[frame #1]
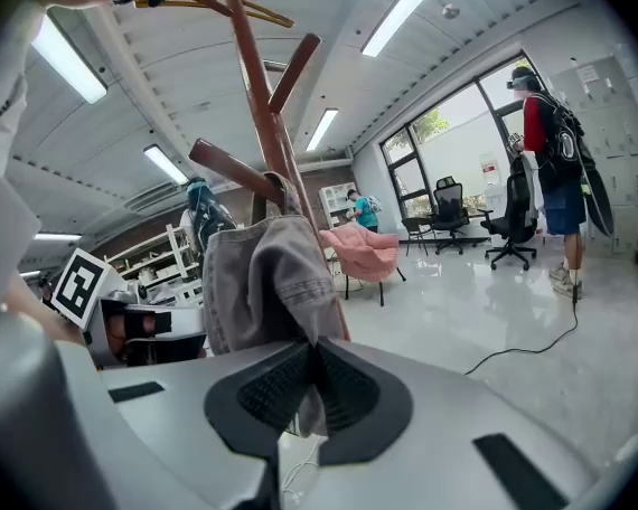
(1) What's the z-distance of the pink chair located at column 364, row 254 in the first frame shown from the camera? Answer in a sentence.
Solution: The camera is 1.55 meters from the pink chair located at column 364, row 254 in the first frame shown.
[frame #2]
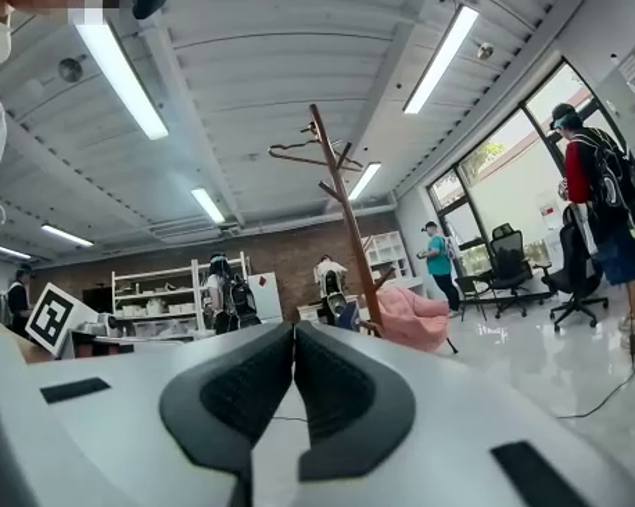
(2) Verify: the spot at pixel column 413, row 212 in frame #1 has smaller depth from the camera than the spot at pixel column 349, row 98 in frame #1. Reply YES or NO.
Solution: NO.
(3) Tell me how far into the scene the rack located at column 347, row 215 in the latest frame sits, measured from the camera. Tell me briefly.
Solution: 0.62 meters, roughly.
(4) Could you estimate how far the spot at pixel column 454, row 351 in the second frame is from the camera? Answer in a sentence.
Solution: The spot at pixel column 454, row 351 in the second frame sits about 2.00 meters away.
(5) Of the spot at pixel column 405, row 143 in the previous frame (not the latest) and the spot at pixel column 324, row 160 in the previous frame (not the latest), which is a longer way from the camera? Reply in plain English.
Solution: Probably the spot at pixel column 324, row 160 in the previous frame (not the latest).
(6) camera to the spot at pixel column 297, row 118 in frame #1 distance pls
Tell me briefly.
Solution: About 2.41 meters from the camera.
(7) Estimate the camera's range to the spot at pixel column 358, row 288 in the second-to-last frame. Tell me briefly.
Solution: Maybe 2.17 meters.
